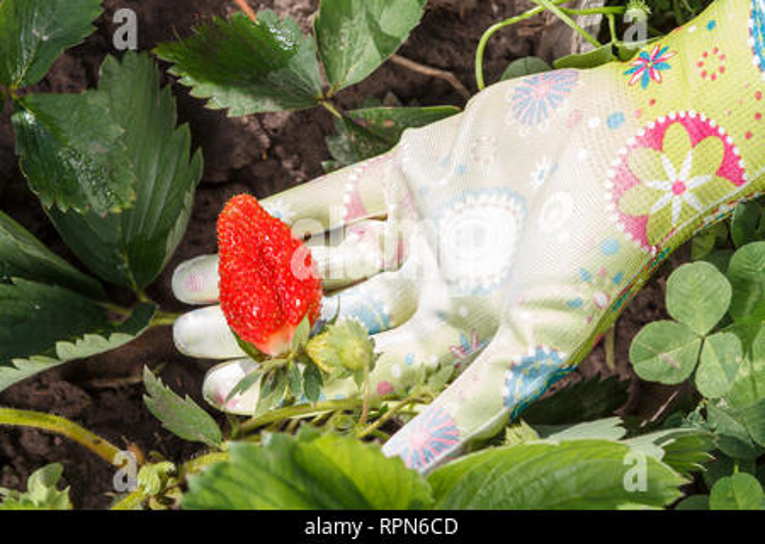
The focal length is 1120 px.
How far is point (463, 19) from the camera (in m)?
0.529
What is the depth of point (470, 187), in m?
0.448
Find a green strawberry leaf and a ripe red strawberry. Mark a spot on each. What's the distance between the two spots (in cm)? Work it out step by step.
Green strawberry leaf: pixel (555, 478), depth ≈ 37.2 cm
Ripe red strawberry: pixel (264, 276), depth ≈ 42.8 cm
Gap in the image plane ≈ 12.2 cm
Depth gap = 42.8 − 37.2 = 5.6 cm
Distance = √(gap in the image plane² + depth gap²) = √(12.2² + 5.6²) = 13.4 cm
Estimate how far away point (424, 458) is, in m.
0.405
